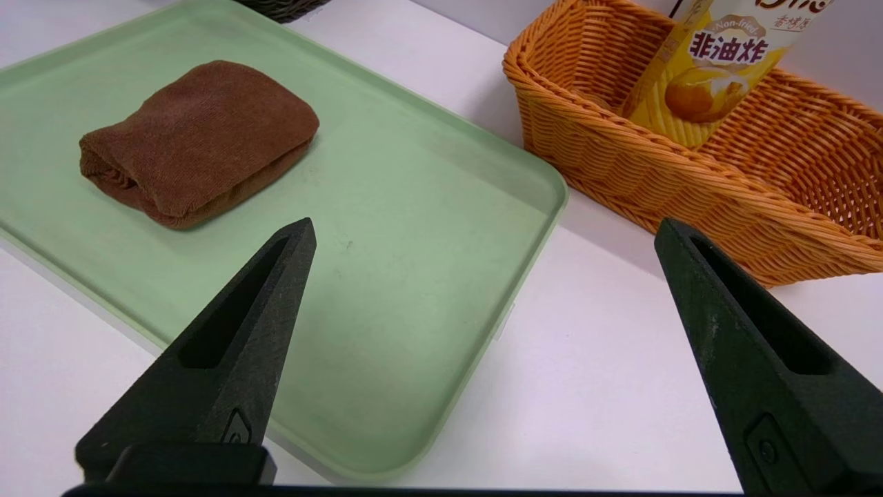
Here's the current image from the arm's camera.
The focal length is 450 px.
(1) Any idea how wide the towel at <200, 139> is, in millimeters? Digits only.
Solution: 85
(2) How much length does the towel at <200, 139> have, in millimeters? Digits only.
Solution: 128
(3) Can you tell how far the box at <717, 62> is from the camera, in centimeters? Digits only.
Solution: 27.9
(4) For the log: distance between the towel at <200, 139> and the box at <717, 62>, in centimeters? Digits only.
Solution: 31.6
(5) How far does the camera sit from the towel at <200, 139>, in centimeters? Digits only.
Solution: 25.2
